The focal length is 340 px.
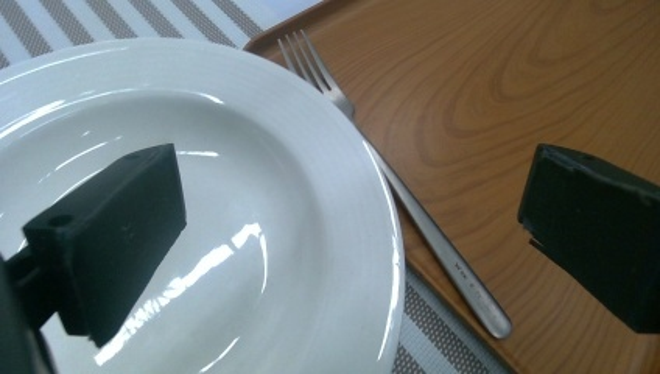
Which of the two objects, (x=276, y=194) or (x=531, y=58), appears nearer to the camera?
(x=276, y=194)

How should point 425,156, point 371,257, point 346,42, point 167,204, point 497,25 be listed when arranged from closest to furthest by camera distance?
point 167,204 → point 371,257 → point 425,156 → point 346,42 → point 497,25

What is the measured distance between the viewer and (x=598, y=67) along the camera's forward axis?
239mm

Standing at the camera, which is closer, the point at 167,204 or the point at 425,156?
the point at 167,204

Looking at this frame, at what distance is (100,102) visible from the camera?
0.161m

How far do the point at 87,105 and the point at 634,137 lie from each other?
0.315 meters

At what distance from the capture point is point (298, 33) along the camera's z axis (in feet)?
0.722

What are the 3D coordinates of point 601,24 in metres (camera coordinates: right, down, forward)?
(0.211, -0.127, 0.261)

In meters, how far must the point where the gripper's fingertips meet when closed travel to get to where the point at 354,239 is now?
0.043

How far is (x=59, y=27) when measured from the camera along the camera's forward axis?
0.699ft

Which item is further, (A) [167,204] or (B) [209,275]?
(B) [209,275]

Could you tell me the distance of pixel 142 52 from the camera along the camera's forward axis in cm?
16.7

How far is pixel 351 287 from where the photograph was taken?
13.4cm

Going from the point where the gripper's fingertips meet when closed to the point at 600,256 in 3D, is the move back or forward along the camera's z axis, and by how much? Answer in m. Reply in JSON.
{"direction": "back", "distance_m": 0.039}

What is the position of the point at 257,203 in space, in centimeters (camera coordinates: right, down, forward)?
(-3.6, 0.8, 16.6)

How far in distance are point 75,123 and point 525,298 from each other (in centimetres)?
23.1

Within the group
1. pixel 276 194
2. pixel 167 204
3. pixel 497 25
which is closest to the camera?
pixel 167 204

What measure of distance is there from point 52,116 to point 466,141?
0.701 feet

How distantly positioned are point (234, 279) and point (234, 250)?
0.014 m

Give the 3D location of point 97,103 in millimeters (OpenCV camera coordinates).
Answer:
(-111, -40, 160)

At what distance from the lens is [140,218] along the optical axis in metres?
0.071

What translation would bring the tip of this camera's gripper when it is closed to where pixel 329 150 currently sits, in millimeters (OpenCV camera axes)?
(-5, -12, 50)

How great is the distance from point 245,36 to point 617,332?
0.266 m

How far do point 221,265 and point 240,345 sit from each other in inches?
1.38

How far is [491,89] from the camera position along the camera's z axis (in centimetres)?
21.9

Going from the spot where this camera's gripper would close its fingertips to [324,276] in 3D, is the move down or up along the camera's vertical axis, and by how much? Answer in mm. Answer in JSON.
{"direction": "down", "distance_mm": 41}

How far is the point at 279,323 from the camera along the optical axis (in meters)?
0.142
